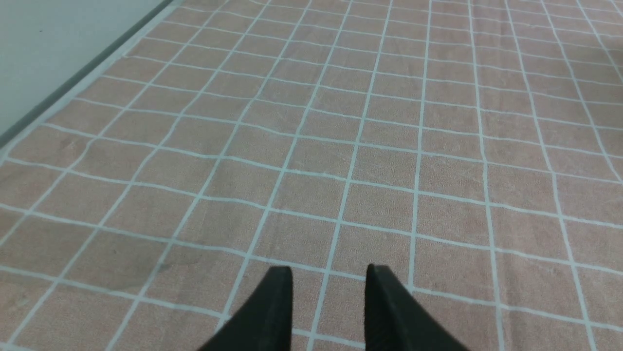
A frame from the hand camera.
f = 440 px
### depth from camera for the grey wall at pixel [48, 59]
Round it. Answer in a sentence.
The grey wall at pixel [48, 59] sits about 35 centimetres away.

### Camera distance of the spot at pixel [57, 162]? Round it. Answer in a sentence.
That's 29 centimetres.

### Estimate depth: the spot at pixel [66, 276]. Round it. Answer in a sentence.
That's 23 centimetres.

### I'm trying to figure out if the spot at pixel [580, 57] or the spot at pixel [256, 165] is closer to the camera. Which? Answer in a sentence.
The spot at pixel [256, 165] is in front.

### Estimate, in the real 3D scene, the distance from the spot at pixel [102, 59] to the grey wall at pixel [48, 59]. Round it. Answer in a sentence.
That's roughly 5 centimetres.

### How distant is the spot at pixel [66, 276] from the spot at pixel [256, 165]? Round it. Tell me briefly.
Somewhere around 13 centimetres.

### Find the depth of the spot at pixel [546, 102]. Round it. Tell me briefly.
Depth: 39 centimetres.

